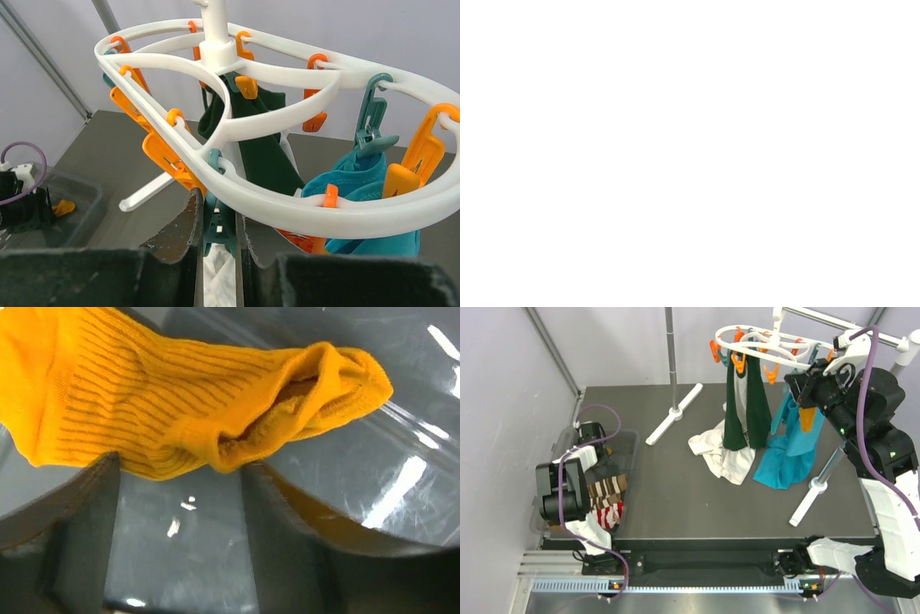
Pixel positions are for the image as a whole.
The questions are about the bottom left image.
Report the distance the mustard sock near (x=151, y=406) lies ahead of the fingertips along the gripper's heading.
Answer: 0.4 inches
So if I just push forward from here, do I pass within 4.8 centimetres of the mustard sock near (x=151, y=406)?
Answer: yes
